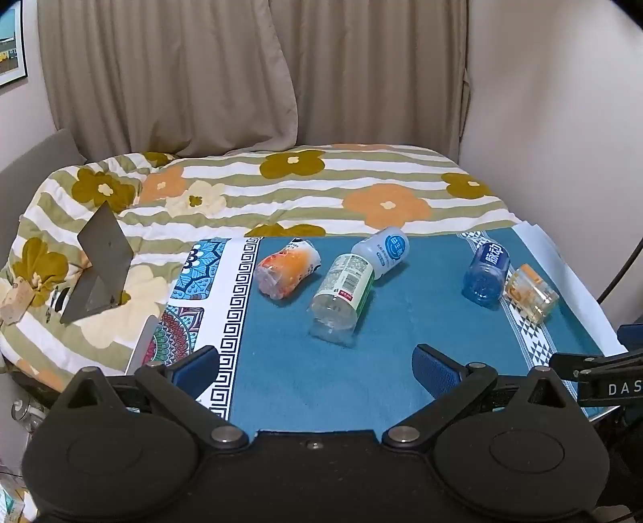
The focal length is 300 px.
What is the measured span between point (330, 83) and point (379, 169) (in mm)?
540

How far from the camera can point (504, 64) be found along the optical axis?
0.790 meters

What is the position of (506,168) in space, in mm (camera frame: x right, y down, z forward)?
(784, -458, 1001)

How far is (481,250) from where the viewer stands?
0.407 m

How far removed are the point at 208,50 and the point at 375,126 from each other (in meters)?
0.890

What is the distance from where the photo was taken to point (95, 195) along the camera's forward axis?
90.3 centimetres

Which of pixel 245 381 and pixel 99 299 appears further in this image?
pixel 99 299

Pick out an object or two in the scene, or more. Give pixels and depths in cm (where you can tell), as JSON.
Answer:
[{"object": "grey folded stand", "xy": [100, 265], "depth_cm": 58.1}, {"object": "floral striped quilt", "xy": [281, 188], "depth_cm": 99.9}, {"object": "wall", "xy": [563, 120]}, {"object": "blue cloth", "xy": [321, 381], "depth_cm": 32.4}, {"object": "blue logo", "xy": [395, 247], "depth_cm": 41.1}]

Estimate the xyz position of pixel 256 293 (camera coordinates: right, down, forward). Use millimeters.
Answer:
(-86, 20, 422)

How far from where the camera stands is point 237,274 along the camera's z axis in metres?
0.452

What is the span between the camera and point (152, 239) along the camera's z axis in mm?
845

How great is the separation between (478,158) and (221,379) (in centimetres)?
140.1

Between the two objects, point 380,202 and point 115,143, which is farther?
point 115,143

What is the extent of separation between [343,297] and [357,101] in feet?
4.214

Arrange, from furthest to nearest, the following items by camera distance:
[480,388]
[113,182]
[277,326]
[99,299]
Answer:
[113,182], [99,299], [277,326], [480,388]

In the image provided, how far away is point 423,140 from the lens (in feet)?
4.581

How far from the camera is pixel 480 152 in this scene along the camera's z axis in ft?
3.794

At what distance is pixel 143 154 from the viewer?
1240mm
